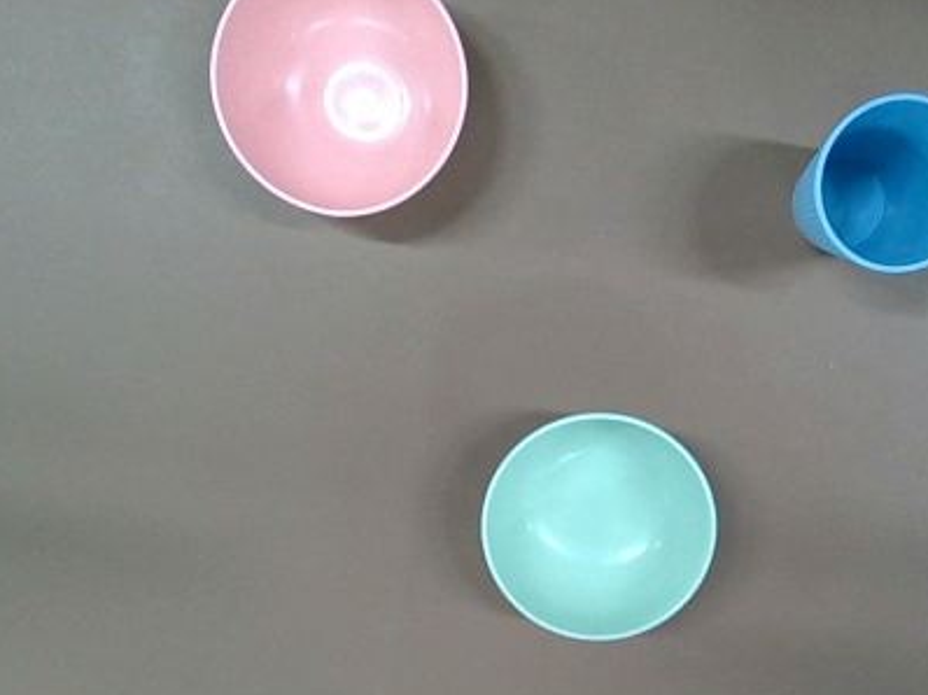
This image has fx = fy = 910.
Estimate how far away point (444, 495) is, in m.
0.57
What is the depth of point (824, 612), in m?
0.59
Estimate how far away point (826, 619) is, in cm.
58.9
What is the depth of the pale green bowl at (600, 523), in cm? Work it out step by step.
Physical span ≈ 13.9 cm
Edge pixels: (481, 527), (716, 527)
Span in the image = 716 − 481 = 235 px
Depth = focal length × physical span / span in the image = 910 × 13.9 / 235 = 53.8 cm
